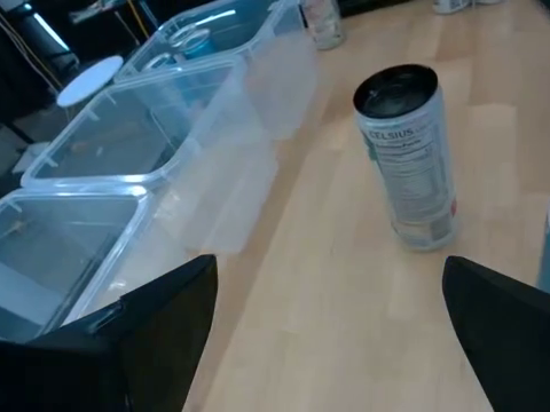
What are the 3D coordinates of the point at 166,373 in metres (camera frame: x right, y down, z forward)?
(-0.022, 0.035, 0.077)

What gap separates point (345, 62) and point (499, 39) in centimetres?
21.7

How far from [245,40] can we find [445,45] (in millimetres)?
295

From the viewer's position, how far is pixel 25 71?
382.5cm

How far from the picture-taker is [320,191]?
1.418 ft

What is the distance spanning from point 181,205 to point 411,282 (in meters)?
0.214

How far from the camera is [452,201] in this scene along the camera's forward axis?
0.298 m

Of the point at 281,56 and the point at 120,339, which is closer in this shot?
the point at 120,339

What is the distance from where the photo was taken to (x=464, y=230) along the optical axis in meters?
0.327

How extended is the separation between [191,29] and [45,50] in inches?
166.34

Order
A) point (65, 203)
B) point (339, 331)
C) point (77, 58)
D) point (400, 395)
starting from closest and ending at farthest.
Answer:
point (400, 395), point (339, 331), point (65, 203), point (77, 58)

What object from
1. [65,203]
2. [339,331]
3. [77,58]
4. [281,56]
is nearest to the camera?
[339,331]

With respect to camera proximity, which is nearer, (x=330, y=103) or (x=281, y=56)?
(x=281, y=56)

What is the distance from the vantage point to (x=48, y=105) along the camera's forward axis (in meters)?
4.014

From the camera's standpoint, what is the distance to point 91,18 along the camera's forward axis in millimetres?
2909

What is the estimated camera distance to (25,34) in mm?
3795

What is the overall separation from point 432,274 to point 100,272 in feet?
0.872

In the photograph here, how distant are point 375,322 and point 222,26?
1.619 ft

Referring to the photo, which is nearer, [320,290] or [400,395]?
[400,395]

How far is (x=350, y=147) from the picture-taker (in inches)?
18.11

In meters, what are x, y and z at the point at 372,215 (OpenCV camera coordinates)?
(0.101, 0.010, 0.379)

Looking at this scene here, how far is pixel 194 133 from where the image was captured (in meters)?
0.337

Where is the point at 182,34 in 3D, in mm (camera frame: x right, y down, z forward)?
(-144, -268, 587)
